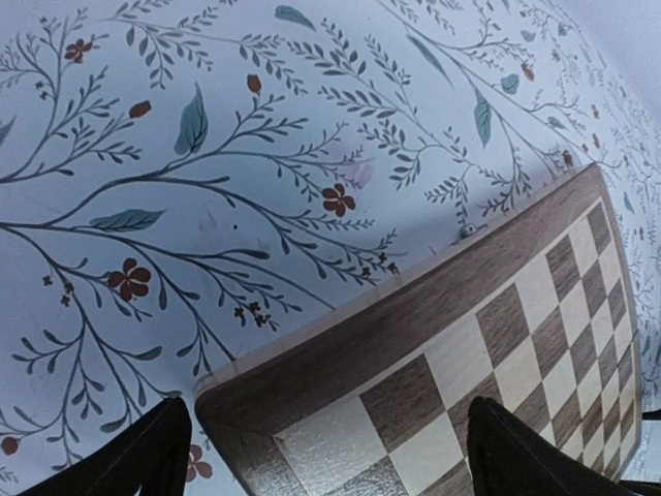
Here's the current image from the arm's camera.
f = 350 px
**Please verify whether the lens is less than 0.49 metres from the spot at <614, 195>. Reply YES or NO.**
YES

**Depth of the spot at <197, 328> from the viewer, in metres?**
About 0.123 metres

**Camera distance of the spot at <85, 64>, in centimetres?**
About 11.5 centimetres

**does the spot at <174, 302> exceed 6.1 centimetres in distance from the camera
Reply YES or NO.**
YES

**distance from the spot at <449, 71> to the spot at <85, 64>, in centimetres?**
About 19.4 centimetres

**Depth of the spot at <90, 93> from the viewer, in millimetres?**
About 115 millimetres

